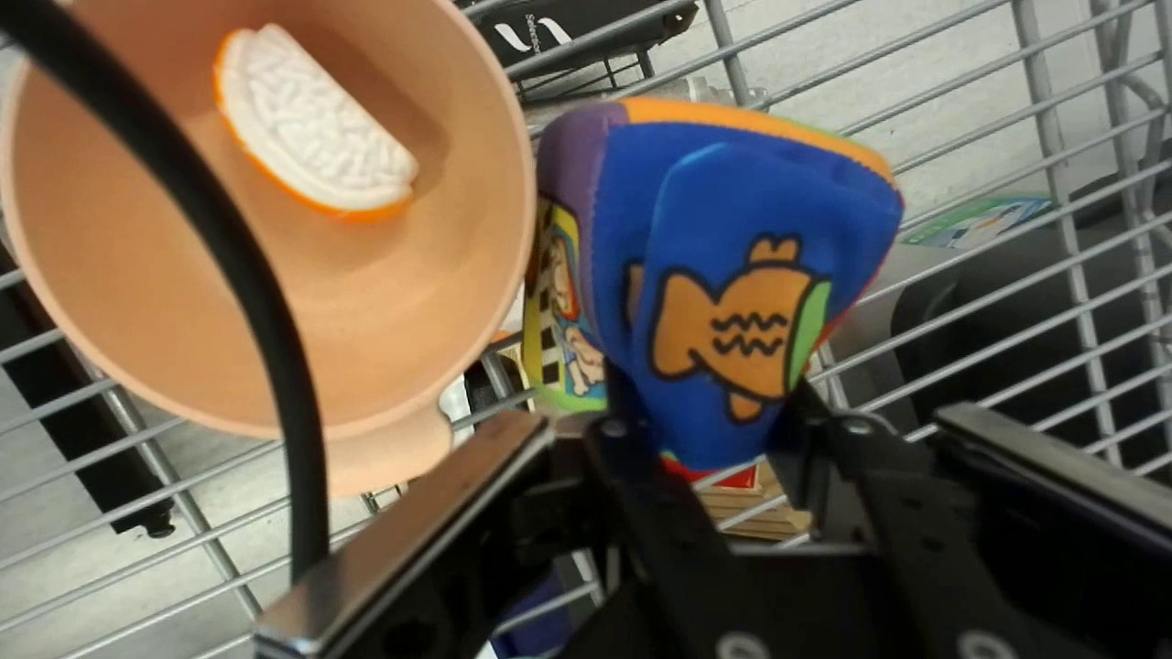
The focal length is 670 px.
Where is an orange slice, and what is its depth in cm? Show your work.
Position in the image: (311, 120)
Edges: (264, 173), (346, 90)
Apparent size = sqrt((346 - 264)**2 + (173 - 90)**2) = 117 px
Real size ~ 3.0 cm
Depth = focal length * real size / apparent size = 670 * 3.0 / 117 = 17.2 cm
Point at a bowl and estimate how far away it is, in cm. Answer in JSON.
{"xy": [394, 302], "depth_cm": 21.1}
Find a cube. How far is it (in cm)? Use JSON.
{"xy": [769, 266], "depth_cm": 12.8}
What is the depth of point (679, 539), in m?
0.086
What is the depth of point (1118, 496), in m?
0.101
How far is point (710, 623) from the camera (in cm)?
7.0
